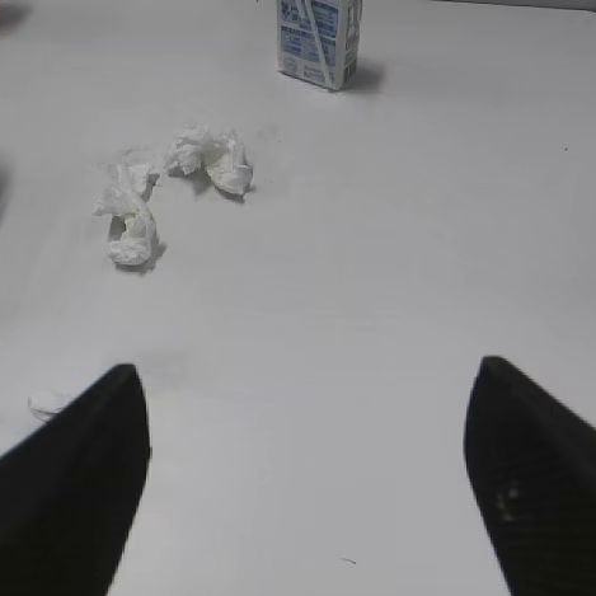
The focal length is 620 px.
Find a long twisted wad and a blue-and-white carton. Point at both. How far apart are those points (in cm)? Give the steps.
Long twisted wad: pixel (134, 196), depth ≈ 46.0 cm
Blue-and-white carton: pixel (318, 40), depth ≈ 51.3 cm
Gap across the image ≈ 19.2 cm
Depth gap = 51.3 - 46.0 = 5.3 cm
Total distance = √(gap across the image² + depth gap²) = √(19.2² + 5.3²) = 19.9 cm
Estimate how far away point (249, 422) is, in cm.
35.1
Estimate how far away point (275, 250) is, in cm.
43.1
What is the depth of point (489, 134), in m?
0.51
